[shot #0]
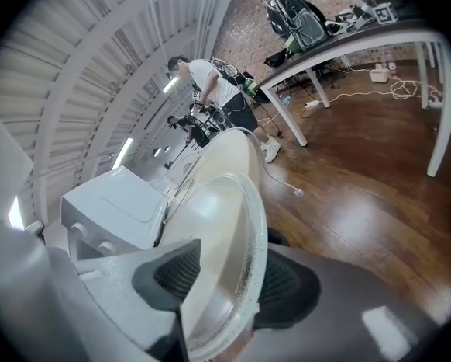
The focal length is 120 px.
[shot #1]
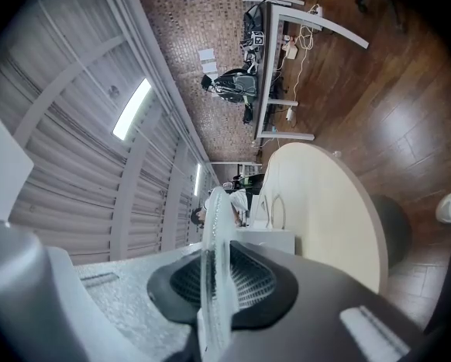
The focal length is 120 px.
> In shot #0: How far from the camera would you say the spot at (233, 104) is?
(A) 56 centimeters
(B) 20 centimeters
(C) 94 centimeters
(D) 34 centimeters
C
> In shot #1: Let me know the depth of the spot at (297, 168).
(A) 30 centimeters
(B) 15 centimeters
A
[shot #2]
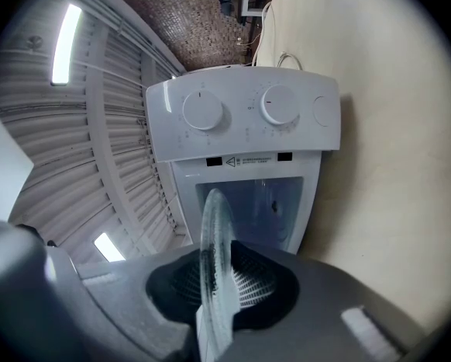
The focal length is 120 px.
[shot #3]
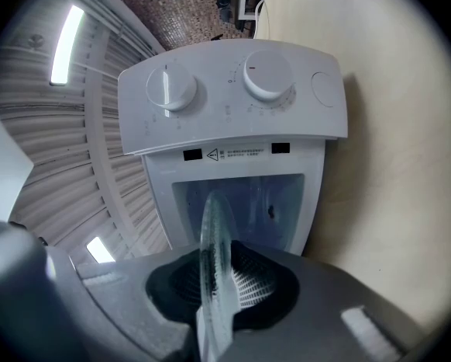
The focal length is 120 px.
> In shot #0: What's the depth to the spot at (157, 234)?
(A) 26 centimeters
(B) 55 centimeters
A
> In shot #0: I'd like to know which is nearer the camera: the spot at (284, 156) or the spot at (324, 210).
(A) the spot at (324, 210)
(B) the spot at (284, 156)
A
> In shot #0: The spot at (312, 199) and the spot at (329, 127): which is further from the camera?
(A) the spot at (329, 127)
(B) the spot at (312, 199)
A
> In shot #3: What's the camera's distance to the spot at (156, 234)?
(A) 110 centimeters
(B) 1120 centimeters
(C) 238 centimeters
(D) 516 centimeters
C
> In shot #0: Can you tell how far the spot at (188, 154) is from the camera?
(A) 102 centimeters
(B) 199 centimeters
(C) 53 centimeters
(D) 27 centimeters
C
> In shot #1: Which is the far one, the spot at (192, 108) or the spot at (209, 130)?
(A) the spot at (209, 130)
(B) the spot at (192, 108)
A
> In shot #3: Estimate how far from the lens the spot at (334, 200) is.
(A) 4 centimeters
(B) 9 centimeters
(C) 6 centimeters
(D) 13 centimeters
D
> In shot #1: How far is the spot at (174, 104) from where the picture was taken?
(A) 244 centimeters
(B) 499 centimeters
A
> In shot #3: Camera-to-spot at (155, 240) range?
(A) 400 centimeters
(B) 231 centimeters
B
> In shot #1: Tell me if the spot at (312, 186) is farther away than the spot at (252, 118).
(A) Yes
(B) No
B
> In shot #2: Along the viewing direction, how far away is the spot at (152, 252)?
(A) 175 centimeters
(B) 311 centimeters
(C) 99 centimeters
A
